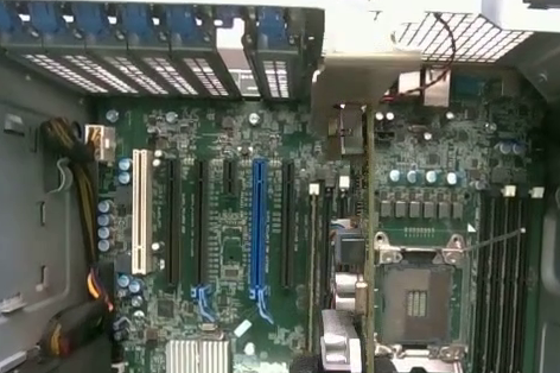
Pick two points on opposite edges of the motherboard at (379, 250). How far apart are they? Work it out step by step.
Physical size ≈ 30.7 cm
Edge pixels: (116, 269), (538, 240)
Apparent size = sqrt((538 - 116)^2 + (269 - 240)^2) = 423 px
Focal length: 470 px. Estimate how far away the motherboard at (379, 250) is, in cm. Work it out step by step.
Distance = focal length * physical size / apparent size = 470 * 30.7 / 423 = 34.1 cm
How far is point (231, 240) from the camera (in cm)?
33.7
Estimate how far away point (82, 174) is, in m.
0.31
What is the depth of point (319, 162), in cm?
33.6
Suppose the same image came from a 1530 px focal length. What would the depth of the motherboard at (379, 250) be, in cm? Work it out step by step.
Distance = focal length * physical size / apparent size = 1530 * 30.7 / 423 = 111.0 cm
